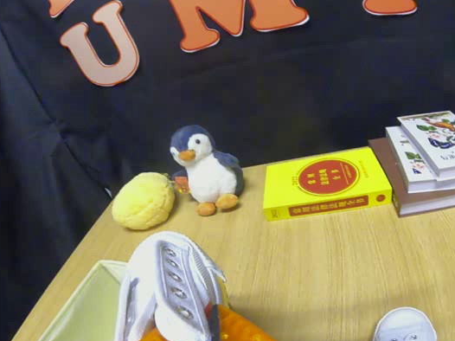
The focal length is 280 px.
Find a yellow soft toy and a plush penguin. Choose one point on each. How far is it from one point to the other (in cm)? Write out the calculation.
Yellow soft toy: at (146, 196), depth ≈ 66.1 cm
Plush penguin: at (212, 168), depth ≈ 63.3 cm
Offset in the image plane ≈ 17.0 cm
Depth offset = 66.1 - 63.3 = 2.8 cm
Distance = √(offset in the image plane² + depth offset²) = √(17.0² + 2.8²) = 17.2 cm
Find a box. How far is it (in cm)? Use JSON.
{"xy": [335, 181], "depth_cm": 54.4}
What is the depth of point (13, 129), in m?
0.927
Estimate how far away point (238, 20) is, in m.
0.611
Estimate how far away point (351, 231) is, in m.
0.460
